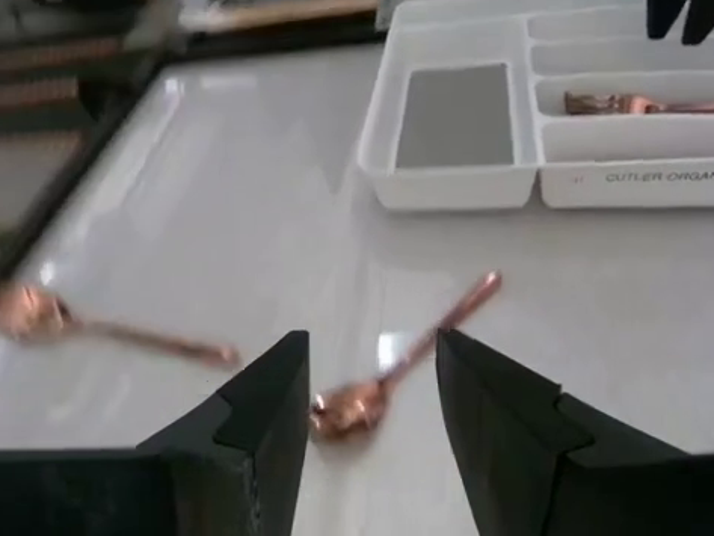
Prompt: What distance separates the surface at (x=600, y=246) from the surface at (x=427, y=426)?
Response: That's roughly 17.2 centimetres.

Prompt: Checking: how far is the surface at (x=390, y=141) from my camera right now?
Response: Roughly 42.9 centimetres from the viewpoint.

Prompt: Along the viewing direction, how far away is the surface at (x=261, y=135)?
Response: Somewhere near 48.8 centimetres.

Prompt: Camera-wise, the surface at (x=600, y=246) or the surface at (x=427, y=426), which is closer?
Response: Going with the surface at (x=427, y=426).

Prompt: How far back from the lens is the surface at (x=388, y=402)?
Response: 28.0 centimetres or so.

Prompt: Estimate the camera's range to the surface at (x=70, y=160).
Response: That's 48.3 centimetres.

